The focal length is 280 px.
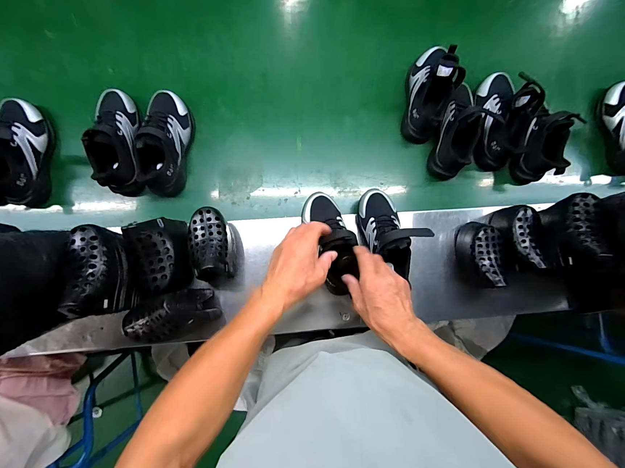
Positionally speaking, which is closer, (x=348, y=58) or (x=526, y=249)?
(x=526, y=249)

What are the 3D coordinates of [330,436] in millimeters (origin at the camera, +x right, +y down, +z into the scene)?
(17, 190, 260)

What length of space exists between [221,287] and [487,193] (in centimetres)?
67.6

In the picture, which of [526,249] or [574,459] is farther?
[526,249]

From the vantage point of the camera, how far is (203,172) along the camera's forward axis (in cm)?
59.8

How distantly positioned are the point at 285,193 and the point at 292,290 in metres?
0.277

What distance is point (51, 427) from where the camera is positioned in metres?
0.712

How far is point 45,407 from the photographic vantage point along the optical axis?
2.316 feet

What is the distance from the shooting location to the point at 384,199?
0.555 meters

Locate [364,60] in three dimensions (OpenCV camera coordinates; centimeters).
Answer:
(12.0, -40.0, 64.1)

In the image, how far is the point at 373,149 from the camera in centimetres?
63.4

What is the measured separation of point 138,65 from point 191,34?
0.437 feet

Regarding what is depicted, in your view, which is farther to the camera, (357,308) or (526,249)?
(526,249)

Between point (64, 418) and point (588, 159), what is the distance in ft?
4.945

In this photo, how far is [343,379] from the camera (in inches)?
13.13

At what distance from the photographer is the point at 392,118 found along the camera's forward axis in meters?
0.644

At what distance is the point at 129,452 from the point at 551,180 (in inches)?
35.03

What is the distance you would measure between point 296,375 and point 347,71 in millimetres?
626

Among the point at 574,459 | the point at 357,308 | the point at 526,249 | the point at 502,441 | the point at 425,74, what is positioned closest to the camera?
the point at 574,459

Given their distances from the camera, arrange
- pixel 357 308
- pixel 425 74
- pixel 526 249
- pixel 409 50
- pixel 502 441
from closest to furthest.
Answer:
1. pixel 502 441
2. pixel 357 308
3. pixel 526 249
4. pixel 425 74
5. pixel 409 50

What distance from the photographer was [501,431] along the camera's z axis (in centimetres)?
30.5

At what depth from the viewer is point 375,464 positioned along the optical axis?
0.223 metres

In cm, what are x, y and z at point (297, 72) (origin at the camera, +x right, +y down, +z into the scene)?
(-3.4, -36.1, 62.0)
